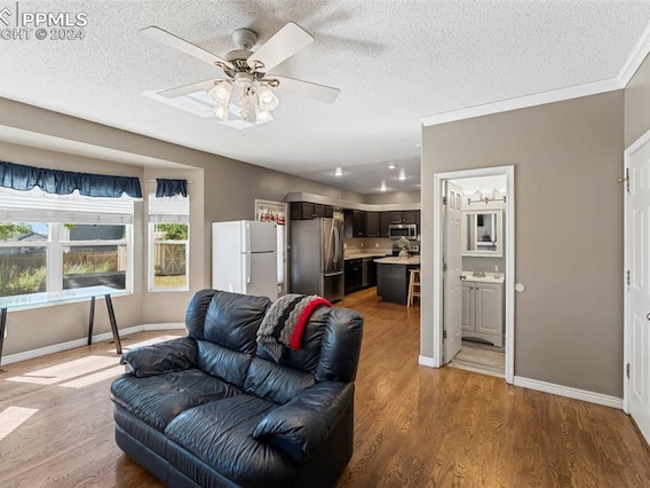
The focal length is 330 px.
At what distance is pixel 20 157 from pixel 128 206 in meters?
1.30

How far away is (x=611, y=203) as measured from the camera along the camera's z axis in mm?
2846

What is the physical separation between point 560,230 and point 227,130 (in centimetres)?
363

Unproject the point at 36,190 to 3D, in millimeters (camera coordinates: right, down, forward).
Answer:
(-3440, -633, 3762)

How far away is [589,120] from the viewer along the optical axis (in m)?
2.90

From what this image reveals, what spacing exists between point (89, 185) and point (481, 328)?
5.43 m

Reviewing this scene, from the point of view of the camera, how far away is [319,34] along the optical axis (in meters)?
2.07

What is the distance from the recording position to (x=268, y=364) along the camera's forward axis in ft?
7.15

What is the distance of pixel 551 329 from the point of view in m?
3.07

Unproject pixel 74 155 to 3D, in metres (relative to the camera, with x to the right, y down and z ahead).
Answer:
(-3.17, -1.12, 4.03)

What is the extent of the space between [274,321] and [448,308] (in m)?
2.32

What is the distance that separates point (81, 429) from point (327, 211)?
5.91 metres

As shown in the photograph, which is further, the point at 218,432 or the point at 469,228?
the point at 469,228

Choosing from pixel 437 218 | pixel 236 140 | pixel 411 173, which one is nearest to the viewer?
pixel 437 218

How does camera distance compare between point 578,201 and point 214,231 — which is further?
point 214,231

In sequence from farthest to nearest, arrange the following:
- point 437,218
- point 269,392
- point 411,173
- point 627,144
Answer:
point 411,173 > point 437,218 > point 627,144 > point 269,392

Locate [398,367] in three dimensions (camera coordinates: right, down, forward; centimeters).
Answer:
(80, 135, 365)

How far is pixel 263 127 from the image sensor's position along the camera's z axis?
390cm

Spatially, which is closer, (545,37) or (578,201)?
(545,37)

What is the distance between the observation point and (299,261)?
22.4ft

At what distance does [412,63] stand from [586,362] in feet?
9.38

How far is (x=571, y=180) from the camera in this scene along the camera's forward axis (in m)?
2.98

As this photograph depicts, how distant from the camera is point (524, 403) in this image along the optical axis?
9.41 ft
